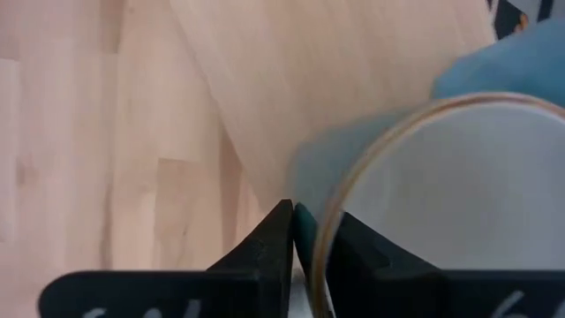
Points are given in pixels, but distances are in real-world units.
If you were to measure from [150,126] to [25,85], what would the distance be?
0.414ft

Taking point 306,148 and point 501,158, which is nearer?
point 501,158

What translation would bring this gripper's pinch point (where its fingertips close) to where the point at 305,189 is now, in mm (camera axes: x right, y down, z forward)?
(7, 1, 90)

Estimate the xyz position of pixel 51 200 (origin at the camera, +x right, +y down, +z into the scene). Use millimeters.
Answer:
(-246, 43, 304)

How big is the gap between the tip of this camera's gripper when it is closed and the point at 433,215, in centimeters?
6.0

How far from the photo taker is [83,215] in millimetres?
312

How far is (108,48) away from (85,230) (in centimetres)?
19.9

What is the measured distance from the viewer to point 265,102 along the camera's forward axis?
0.614 ft

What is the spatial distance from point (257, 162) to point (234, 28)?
8.6 cm

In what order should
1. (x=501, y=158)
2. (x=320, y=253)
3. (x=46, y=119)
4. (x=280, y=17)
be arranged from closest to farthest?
(x=320, y=253), (x=501, y=158), (x=280, y=17), (x=46, y=119)

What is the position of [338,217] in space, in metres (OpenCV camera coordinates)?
(0.018, 0.017, 0.087)

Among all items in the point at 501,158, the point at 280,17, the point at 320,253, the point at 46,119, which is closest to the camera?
the point at 320,253

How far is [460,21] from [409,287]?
0.219 metres

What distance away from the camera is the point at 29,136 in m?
0.294

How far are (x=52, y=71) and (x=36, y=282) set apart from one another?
0.751ft

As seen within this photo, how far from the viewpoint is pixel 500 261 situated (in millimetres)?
123

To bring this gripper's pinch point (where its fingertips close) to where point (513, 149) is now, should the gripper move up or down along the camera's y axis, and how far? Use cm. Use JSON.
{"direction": "up", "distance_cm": 2.3}

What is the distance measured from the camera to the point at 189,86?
0.315m

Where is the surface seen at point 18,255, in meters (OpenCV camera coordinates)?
(-0.281, 0.102, 0.305)

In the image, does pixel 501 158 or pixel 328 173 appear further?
pixel 328 173

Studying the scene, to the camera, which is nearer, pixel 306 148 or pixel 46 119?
pixel 306 148

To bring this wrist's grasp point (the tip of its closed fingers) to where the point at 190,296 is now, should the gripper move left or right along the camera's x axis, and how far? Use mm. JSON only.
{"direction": "left", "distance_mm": 22}

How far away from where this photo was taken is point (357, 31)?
7.43 inches

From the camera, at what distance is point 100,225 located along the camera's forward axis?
0.316m

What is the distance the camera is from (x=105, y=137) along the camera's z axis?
307 millimetres

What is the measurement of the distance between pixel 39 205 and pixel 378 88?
1.170 ft

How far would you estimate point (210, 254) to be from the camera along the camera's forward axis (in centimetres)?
34.1
